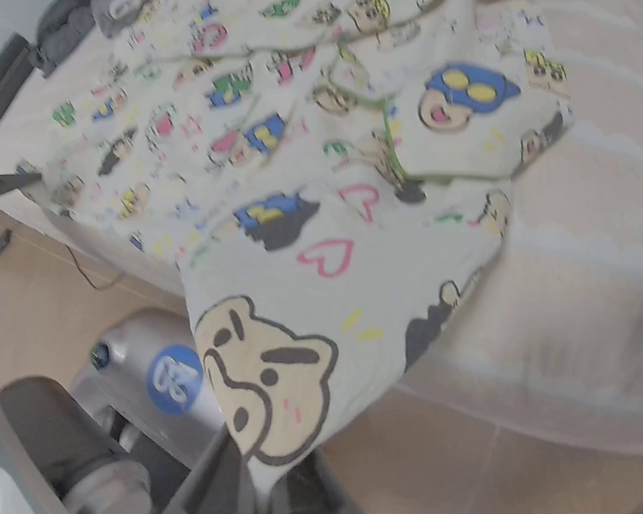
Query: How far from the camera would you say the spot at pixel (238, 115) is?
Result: Around 22.0 cm.
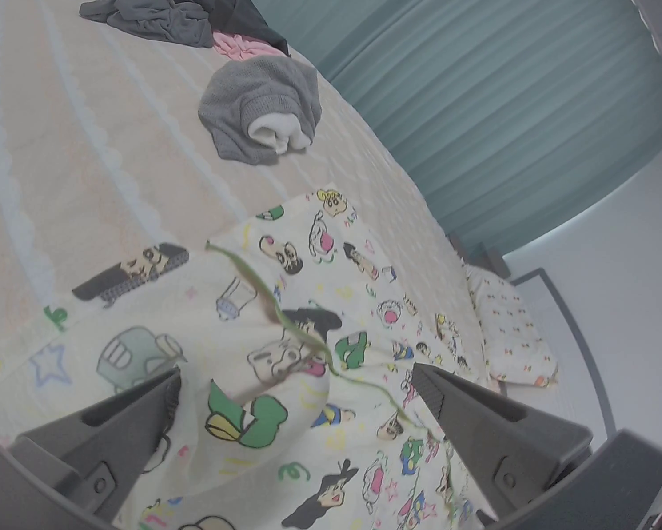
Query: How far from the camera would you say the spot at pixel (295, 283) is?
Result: Around 20.0 cm.
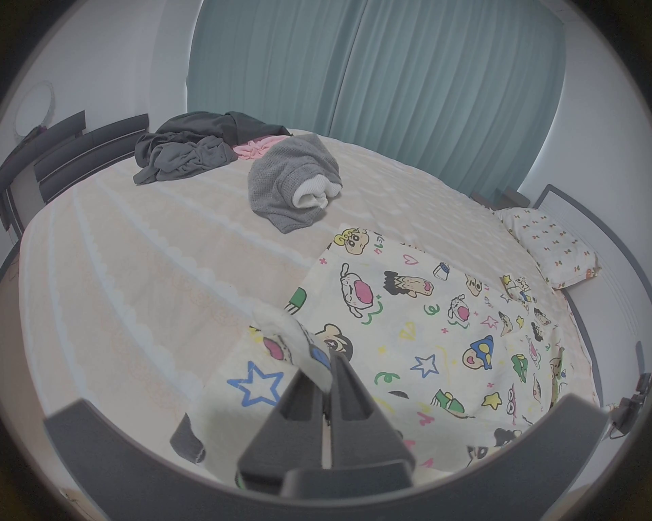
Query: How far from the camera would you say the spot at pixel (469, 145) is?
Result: Around 96.3 cm.
